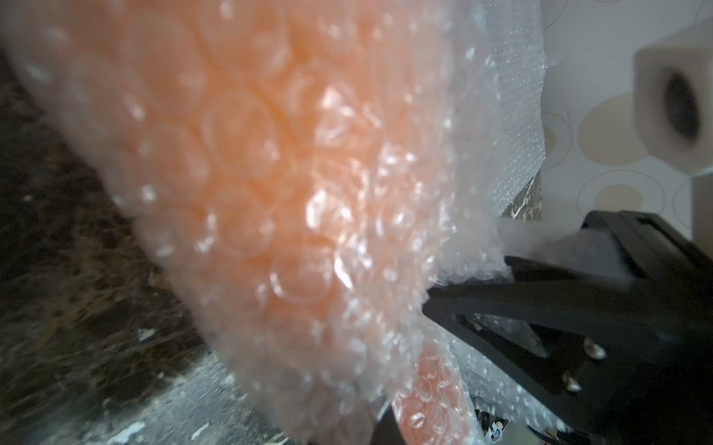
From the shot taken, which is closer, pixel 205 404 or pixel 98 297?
pixel 98 297

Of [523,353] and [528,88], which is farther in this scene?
[528,88]

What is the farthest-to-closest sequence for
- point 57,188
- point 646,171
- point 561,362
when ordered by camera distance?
point 646,171 → point 561,362 → point 57,188

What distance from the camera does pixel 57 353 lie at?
3.12 inches

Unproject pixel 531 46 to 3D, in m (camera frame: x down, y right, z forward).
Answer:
(-0.234, 0.254, 0.353)

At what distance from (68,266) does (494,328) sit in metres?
0.170

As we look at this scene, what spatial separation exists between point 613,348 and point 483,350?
47 mm

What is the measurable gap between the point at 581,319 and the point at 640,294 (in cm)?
1.9

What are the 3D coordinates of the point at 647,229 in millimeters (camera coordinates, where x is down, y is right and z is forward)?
(3, 130, 110)

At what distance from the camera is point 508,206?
1.105ft

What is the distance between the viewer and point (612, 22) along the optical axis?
0.371m

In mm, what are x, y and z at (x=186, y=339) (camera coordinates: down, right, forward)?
(45, -68, 102)

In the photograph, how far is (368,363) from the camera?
84 millimetres

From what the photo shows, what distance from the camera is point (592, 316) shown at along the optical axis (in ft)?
0.276

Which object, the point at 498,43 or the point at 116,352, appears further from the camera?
the point at 498,43

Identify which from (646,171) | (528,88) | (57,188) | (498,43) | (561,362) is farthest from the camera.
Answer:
(646,171)

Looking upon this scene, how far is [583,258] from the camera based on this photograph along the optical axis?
104 millimetres

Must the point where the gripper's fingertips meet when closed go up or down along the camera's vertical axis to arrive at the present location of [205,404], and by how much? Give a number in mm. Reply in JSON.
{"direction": "down", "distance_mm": 24}

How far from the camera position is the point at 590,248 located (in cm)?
10.7

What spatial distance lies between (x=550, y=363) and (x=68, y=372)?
185mm

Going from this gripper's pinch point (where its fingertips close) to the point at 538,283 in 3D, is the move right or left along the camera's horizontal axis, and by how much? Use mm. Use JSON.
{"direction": "right", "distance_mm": 75}

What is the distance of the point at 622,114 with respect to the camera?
1.293 ft

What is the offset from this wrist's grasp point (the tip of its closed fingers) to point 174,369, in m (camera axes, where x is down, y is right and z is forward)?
(0.005, -0.072, 0.005)

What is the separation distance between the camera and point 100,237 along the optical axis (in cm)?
8.4

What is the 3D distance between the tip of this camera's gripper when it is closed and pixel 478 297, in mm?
59

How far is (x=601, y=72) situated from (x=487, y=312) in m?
0.513

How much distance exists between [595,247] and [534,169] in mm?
345
